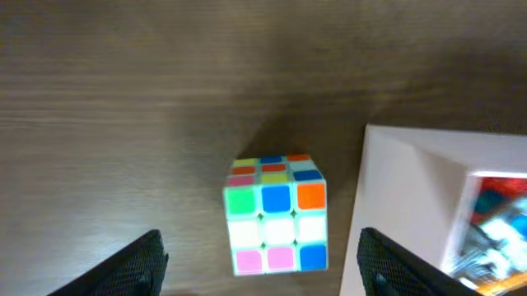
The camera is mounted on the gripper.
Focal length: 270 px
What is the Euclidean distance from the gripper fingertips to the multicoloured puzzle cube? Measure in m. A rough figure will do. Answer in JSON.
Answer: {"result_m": 0.06}
